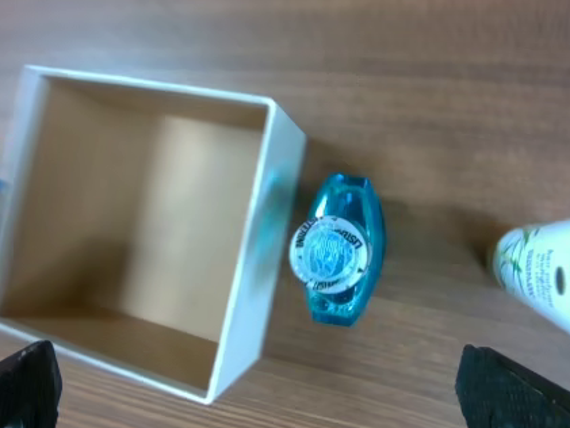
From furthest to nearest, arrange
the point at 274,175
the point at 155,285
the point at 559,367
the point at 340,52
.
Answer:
the point at 155,285
the point at 340,52
the point at 559,367
the point at 274,175

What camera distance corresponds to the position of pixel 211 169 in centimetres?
37.6

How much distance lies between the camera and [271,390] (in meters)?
0.36

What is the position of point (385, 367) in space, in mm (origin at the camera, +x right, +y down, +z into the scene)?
(75, 116, 337)

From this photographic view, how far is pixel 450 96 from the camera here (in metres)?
0.33

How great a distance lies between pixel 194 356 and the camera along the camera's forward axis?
0.33 metres

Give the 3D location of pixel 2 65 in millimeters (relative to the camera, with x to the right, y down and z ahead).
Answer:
(-292, -153, 435)

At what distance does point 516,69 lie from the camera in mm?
324

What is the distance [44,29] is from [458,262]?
44.1 cm

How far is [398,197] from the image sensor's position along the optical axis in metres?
0.34

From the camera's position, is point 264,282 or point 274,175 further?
point 264,282

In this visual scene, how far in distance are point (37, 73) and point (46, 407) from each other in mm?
284

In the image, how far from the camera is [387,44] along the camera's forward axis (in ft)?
1.14

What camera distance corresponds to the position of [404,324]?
1.098ft

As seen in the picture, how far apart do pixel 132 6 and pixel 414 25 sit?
0.26 m

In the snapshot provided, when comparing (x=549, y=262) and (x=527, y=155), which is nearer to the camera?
(x=549, y=262)

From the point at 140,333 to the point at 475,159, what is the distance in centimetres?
29.1

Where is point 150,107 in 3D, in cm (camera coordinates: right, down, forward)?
(-11.2, -8.9, 36.0)

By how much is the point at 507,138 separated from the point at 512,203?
48 millimetres

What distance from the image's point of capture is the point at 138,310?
38.7 centimetres

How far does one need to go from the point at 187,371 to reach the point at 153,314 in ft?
0.34

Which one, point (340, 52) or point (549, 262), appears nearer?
point (549, 262)

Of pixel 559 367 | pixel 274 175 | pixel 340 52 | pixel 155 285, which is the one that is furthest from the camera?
pixel 155 285
